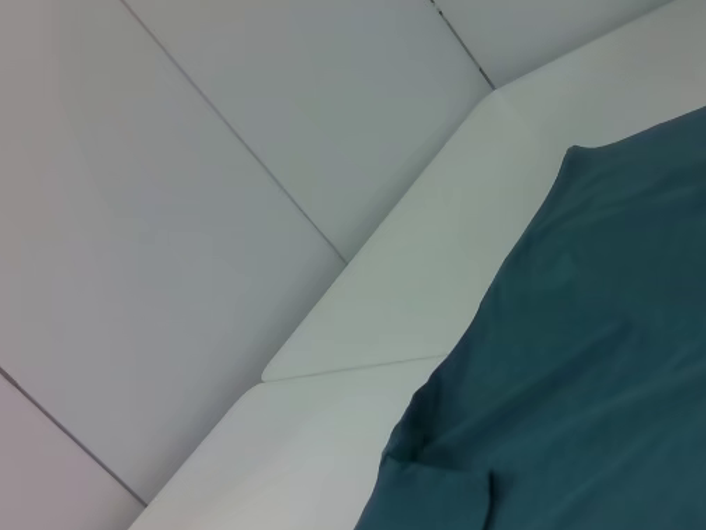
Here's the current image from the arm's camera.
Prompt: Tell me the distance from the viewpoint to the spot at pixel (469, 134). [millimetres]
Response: Approx. 1187 mm.

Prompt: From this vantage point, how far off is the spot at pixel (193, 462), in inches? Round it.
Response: Approx. 36 in.

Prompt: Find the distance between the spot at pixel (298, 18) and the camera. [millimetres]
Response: Approx. 1121 mm.

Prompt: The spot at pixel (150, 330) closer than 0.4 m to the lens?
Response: No.

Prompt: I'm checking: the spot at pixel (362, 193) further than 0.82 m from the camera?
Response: Yes.

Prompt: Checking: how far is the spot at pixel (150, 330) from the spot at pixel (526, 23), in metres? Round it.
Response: Approx. 0.65 m.

